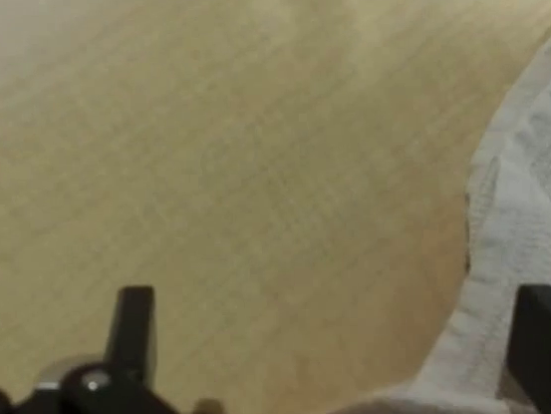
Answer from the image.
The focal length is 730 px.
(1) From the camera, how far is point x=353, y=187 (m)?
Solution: about 0.231 meters
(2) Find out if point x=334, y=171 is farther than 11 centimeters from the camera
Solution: yes
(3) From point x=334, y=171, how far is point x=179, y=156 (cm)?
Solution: about 4.8 centimeters
